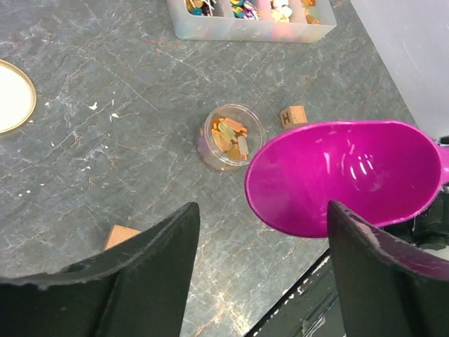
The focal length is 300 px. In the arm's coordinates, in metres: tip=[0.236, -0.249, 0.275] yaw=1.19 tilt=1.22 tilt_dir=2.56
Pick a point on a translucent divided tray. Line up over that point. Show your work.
Translucent divided tray: at (218, 27)
Where the gripper would land: (261, 207)
Gap right in the image ≈ 0.050 m, after correcting for the viewing angle (in raw pixels, the point is left of the landing spot)
Gap up in the image ≈ 0.301 m
Image right, in the arm's axes = (cos(yaw), sin(yaw)) = (cos(1.19), sin(1.19)) = (0.372, 0.928)
Image up, in the arm's axes = (-sin(yaw), cos(yaw)) = (-0.928, 0.372)
Move = gap right · image right + gap up · image up = 0.050 · (0.372, 0.928) + 0.301 · (-0.928, 0.372) = (-0.261, 0.158) m
New position = tip + move = (0.236, -0.249) + (-0.261, 0.158) = (-0.025, -0.091) m
Distance to move = √((-0.261)² + 0.158²) = 0.305 m
Already lined up (within 0.02 m)? 0.305 ≥ 0.02, so no
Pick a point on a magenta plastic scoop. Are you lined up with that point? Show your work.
Magenta plastic scoop: at (369, 164)
Where the gripper would land: (261, 207)
Gap right in the image ≈ 0.069 m
Gap up in the image ≈ 0.030 m
Image right, in the arm's axes = (cos(yaw), sin(yaw)) = (cos(1.19), sin(1.19)) = (0.372, 0.928)
Image up, in the arm's axes = (-sin(yaw), cos(yaw)) = (-0.928, 0.372)
Move = gap right · image right + gap up · image up = 0.069 · (0.372, 0.928) + 0.030 · (-0.928, 0.372) = (-0.002, 0.075) m
New position = tip + move = (0.236, -0.249) + (-0.002, 0.075) = (0.234, -0.174) m
Distance to move = √((-0.002)² + 0.075²) = 0.075 m
Lined up (within 0.02 m)? 0.075 ≥ 0.02, so no
